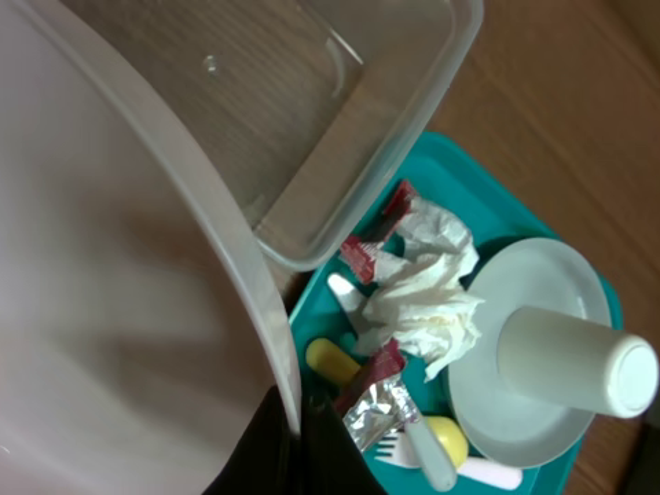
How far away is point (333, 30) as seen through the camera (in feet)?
1.018

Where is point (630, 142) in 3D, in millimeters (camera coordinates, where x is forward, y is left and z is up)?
(463, -297, 104)

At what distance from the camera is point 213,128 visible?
0.905 feet

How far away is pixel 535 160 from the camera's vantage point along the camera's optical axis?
1.325 feet

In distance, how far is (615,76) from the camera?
0.450 metres

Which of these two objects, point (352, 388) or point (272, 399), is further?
point (352, 388)

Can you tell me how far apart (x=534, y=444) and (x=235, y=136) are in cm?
35.1

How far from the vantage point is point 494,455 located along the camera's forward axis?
36.3 cm

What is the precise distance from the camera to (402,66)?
0.272 meters

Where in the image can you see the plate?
(63,248)

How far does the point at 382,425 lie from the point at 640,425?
36.2 cm

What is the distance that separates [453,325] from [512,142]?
184 mm

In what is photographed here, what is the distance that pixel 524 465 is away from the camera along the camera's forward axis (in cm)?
37.4

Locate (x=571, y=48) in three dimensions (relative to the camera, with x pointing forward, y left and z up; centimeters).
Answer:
(42.2, -21.9, 18.1)

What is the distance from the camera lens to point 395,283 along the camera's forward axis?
0.302 m

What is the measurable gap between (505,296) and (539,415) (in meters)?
0.115

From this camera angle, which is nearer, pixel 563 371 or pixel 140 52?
pixel 140 52

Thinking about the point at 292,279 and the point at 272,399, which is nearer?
the point at 272,399
